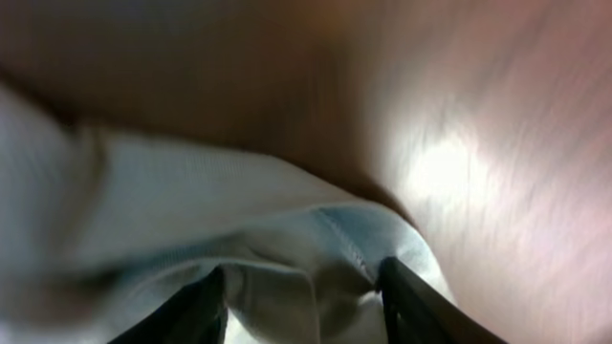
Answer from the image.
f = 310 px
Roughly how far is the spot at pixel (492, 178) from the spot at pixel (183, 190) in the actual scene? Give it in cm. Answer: 8.1
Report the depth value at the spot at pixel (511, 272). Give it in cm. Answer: 9.7
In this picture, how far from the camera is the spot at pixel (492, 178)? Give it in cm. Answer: 8.3
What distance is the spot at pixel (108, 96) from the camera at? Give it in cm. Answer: 7.5
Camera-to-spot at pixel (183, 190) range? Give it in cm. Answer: 7.8
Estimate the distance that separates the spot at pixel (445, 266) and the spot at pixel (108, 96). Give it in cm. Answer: 10.5
